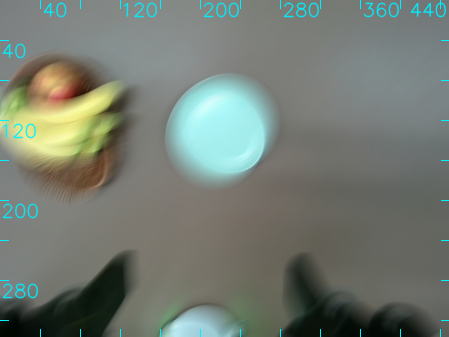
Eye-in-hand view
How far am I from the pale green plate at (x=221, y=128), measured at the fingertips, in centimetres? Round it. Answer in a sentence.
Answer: The gap is 43cm.
